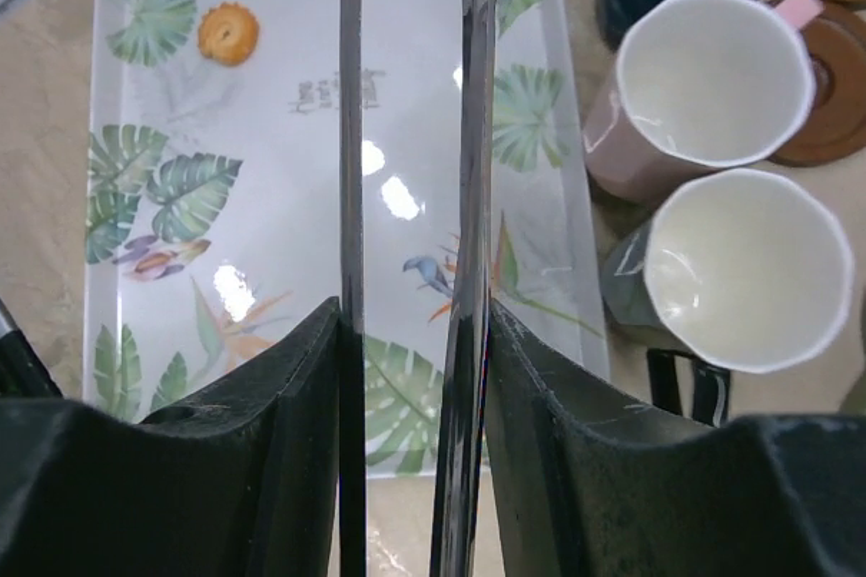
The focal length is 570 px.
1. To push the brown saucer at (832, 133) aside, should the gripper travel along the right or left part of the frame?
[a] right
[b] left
[a]
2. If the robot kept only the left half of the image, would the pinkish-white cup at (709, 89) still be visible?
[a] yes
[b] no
[b]
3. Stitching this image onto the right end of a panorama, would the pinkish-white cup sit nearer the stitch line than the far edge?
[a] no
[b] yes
[a]
